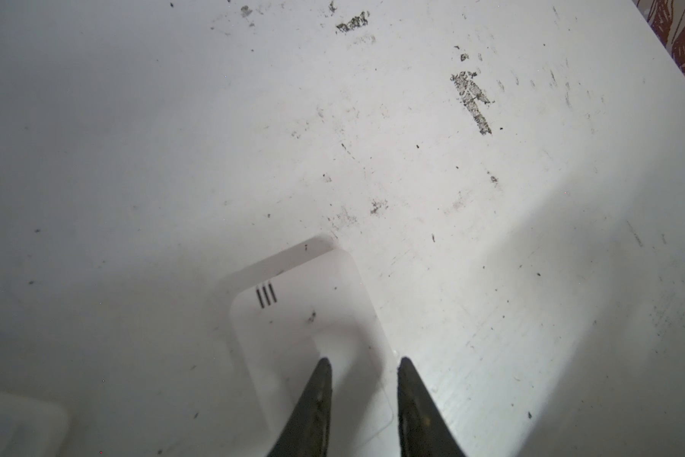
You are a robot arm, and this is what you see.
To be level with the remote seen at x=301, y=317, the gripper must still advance 16 mm.
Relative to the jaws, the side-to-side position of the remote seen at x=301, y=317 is 24 mm left.
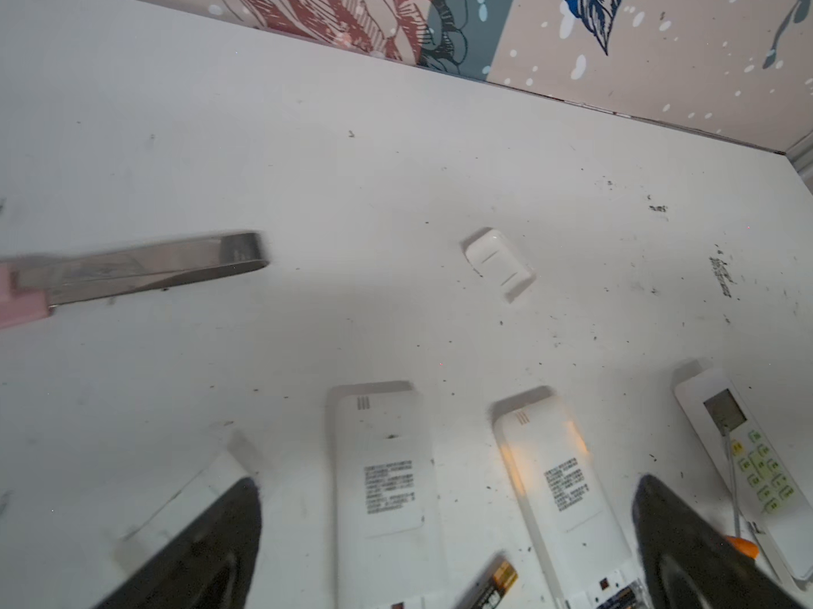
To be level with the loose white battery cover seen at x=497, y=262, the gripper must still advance 227 mm.
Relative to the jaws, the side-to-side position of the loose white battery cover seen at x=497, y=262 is 47 mm right.
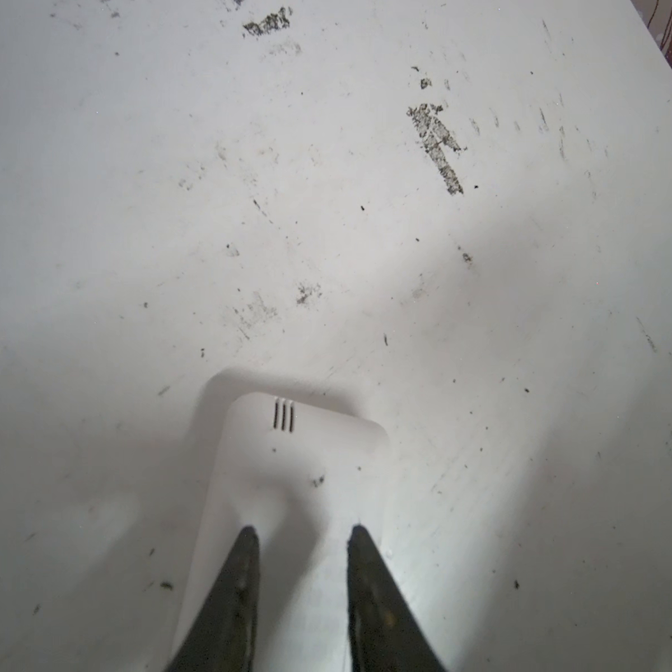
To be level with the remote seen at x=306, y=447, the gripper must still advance 21 mm.
